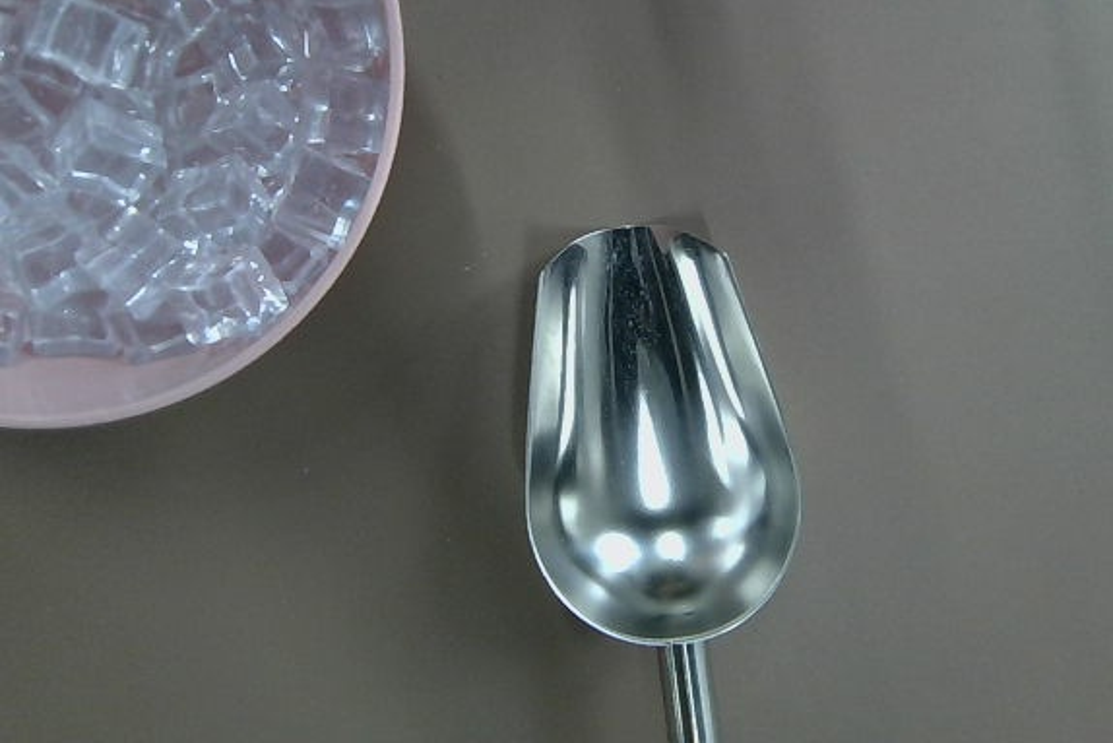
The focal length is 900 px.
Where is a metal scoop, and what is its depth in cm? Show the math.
Pixel: (662, 480)
Endpoints: (528, 484), (797, 484)
Apparent size = 797 - 528 = 269 px
Actual size ≈ 9.6 cm
Depth = focal length · actual size / apparent size = 900 · 9.6 / 269 = 32.1 cm
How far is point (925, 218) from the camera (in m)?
0.353
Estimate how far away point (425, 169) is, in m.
0.338
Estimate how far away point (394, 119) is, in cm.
24.2
